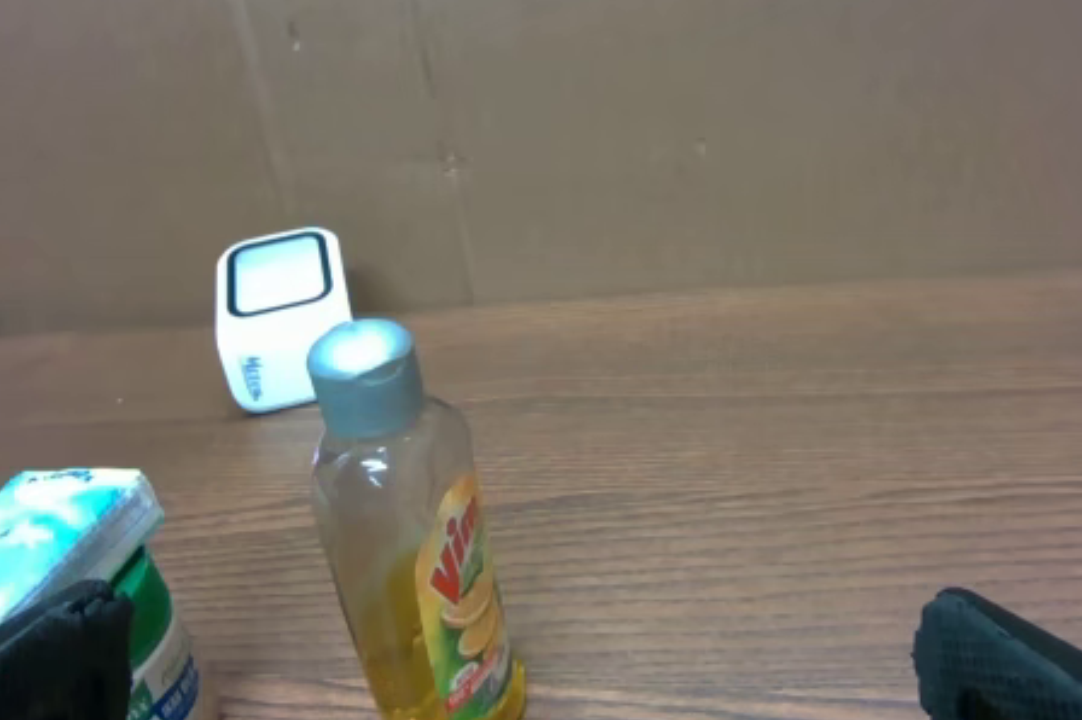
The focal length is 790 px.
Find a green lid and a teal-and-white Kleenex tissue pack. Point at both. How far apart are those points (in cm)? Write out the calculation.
Green lid: at (141, 571), depth ≈ 26.9 cm
Teal-and-white Kleenex tissue pack: at (64, 523), depth ≈ 25.2 cm
Difference in the image plane ≈ 2.6 cm
Depth difference = 26.9 − 25.2 = 1.7 cm
Distance = √(difference in the image plane² + depth difference²) = √(2.6² + 1.7²) = 3.1 cm
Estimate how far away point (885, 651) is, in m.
0.296
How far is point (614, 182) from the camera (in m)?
0.593
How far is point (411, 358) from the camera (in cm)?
22.4
